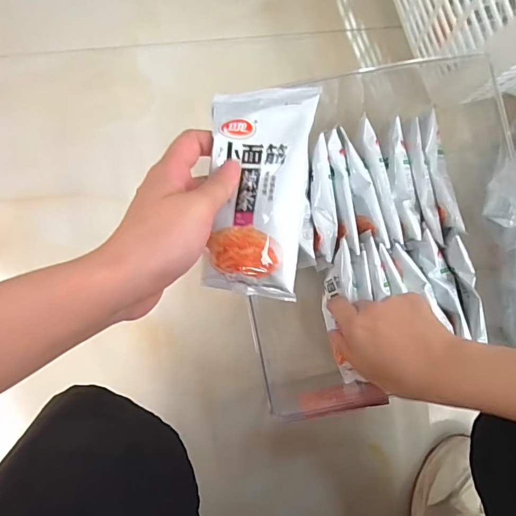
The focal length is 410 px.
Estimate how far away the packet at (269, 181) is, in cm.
27.2
